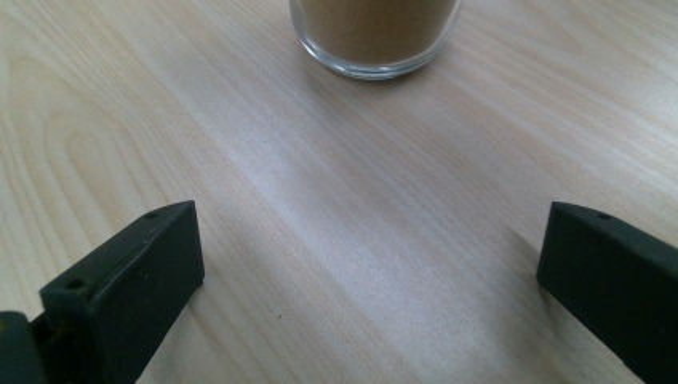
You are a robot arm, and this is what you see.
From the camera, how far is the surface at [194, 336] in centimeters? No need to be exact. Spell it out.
eight centimetres
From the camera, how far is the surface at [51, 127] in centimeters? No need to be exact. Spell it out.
ten centimetres
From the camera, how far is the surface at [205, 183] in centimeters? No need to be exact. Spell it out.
nine centimetres
